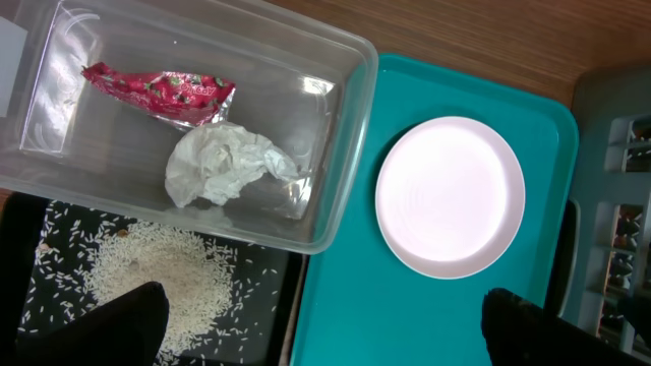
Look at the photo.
If I'm looking through this camera, how far away is pixel x=19, y=22?
=> 290 mm
What's the range from the camera to pixel x=62, y=171?
=> 323 mm
What's farther from the viewpoint: pixel x=465, y=162 or pixel x=72, y=114?
=> pixel x=465, y=162
